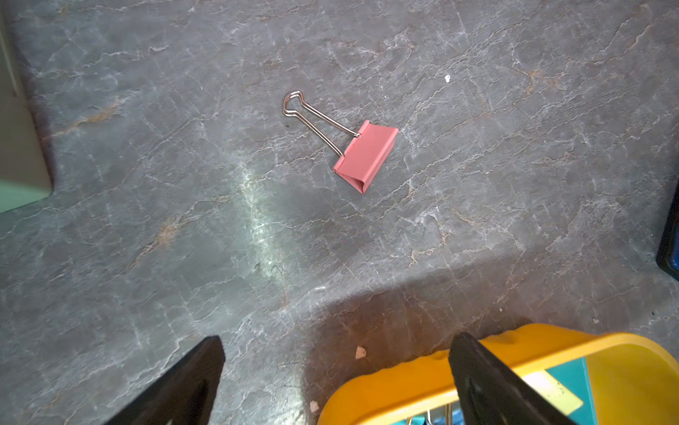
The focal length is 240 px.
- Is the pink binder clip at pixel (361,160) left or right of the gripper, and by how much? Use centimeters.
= right 2.0
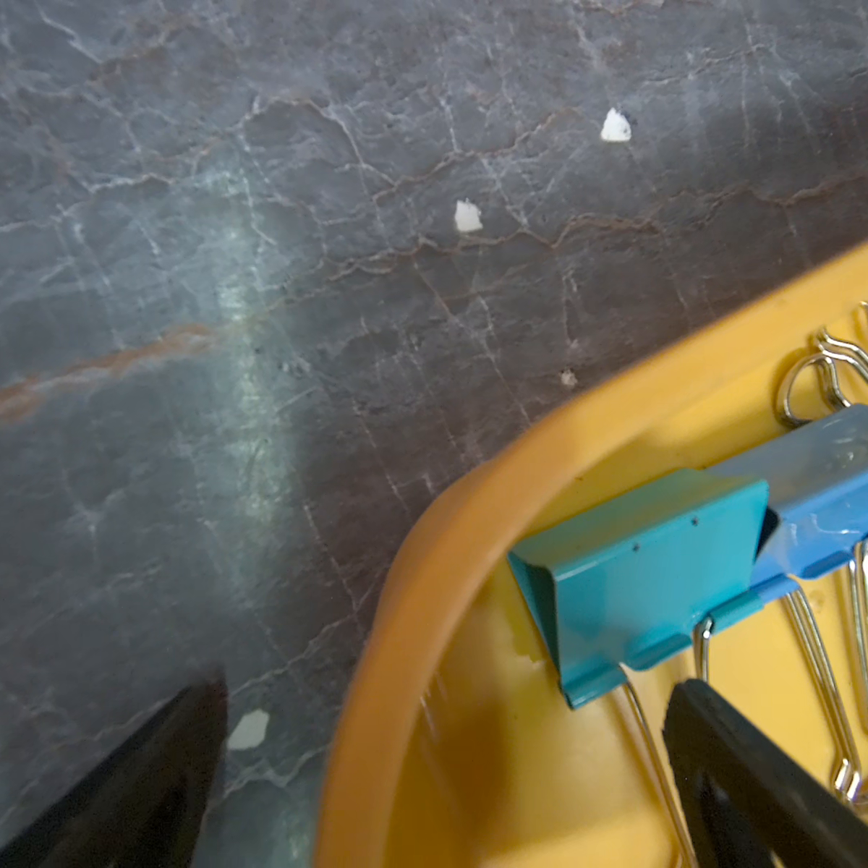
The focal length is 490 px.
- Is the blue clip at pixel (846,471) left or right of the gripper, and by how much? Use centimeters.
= right 8.7
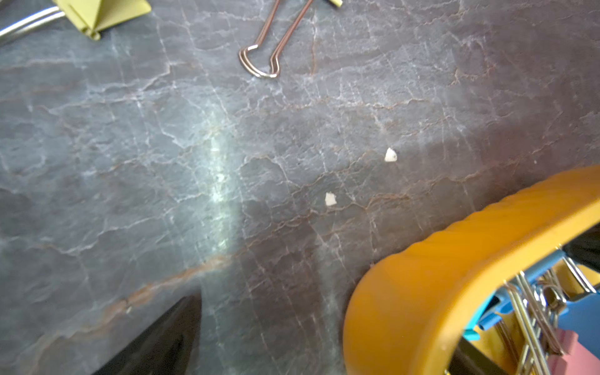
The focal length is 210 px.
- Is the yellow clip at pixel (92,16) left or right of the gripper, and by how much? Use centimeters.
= left 9.2
